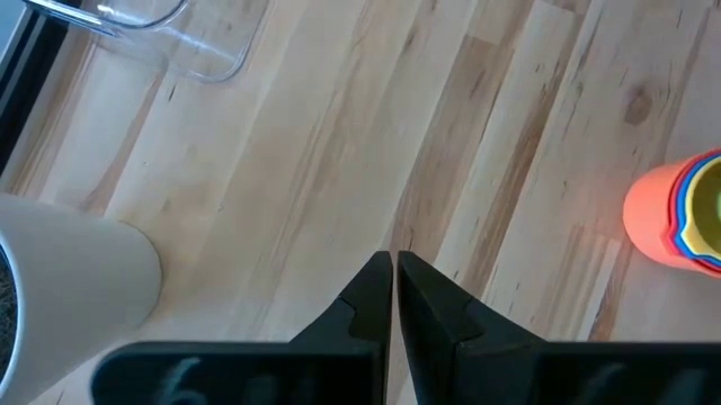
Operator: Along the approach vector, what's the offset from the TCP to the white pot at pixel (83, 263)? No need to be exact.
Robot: Close to 8 cm.
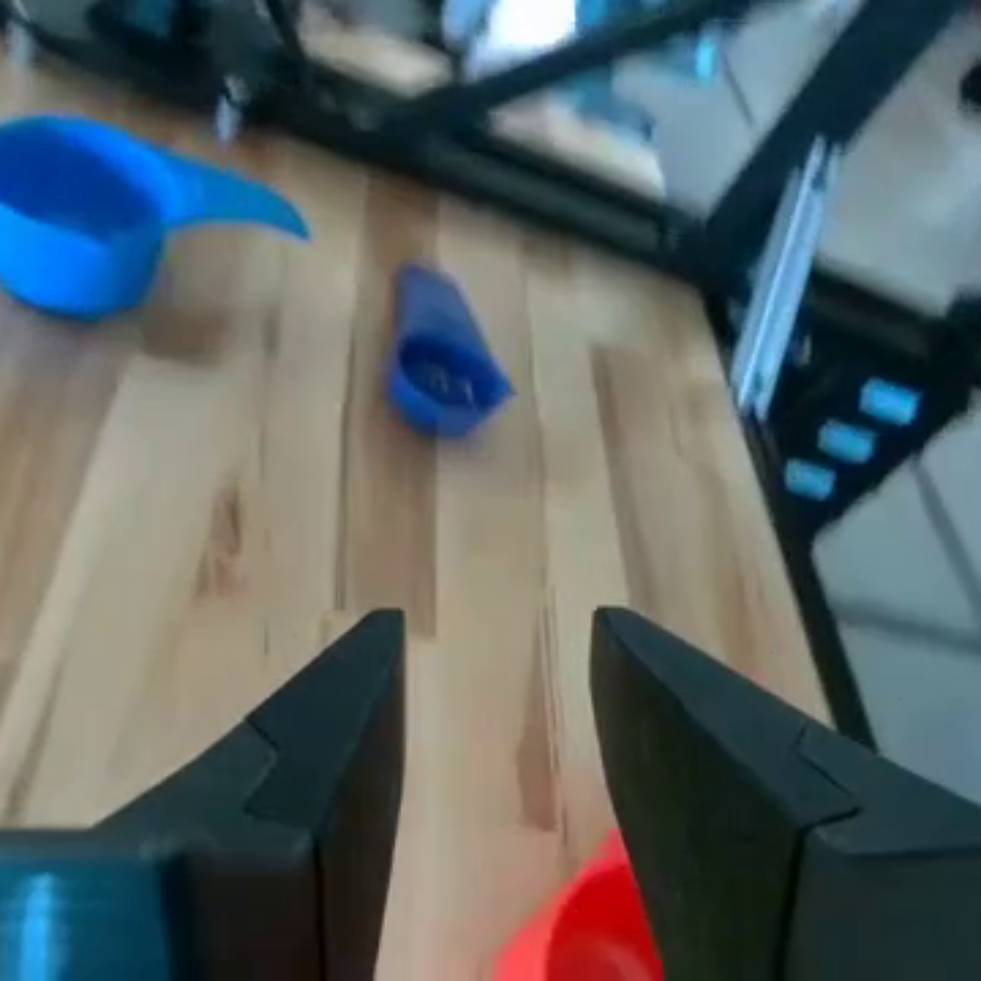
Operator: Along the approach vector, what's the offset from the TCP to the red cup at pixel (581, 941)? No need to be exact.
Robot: Close to 11 cm.
